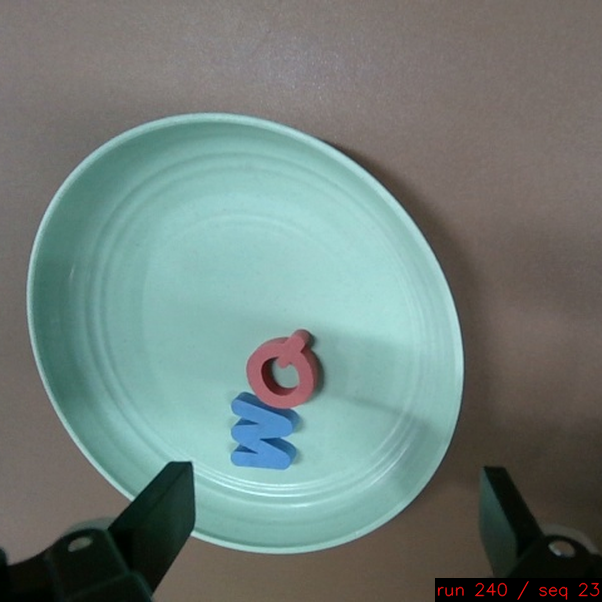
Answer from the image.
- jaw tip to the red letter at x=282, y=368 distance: 2.8 in
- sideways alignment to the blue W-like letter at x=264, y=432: 1.6 in to the left
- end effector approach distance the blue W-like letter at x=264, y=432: 2.7 in
